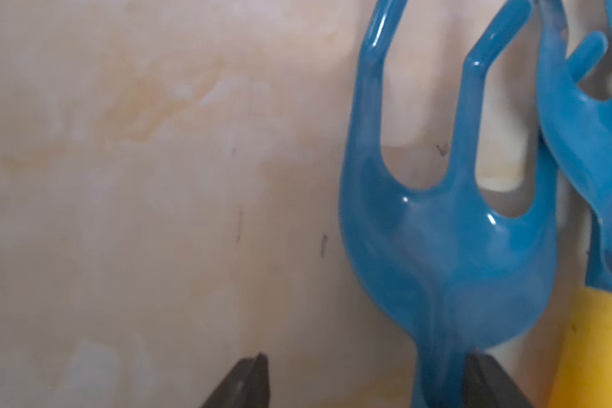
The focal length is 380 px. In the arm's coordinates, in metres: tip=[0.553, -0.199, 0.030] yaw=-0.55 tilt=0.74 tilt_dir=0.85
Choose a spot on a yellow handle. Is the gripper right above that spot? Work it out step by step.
Yellow handle: at (594, 394)
Going straight down, the gripper lands at: (354, 362)
Gap right in the image ~ 0.059 m
Gap up in the image ~ -0.005 m
Image right, in the arm's axes = (cos(yaw), sin(yaw)) = (cos(-0.55), sin(-0.55)) = (0.853, -0.523)
Image up, in the arm's axes = (-sin(yaw), cos(yaw)) = (0.523, 0.853)
Move = gap right * image right + gap up * image up = 0.059 * (0.853, -0.523) + (-0.005) * (0.523, 0.853) = (0.048, -0.035) m
New position = tip + move = (0.553, -0.199) + (0.048, -0.035) = (0.601, -0.234) m
Distance to move = sqrt(0.048**2 + (-0.035)**2) = 0.059 m
Lined up (within 0.02 m)? 0.059 >= 0.02, so no
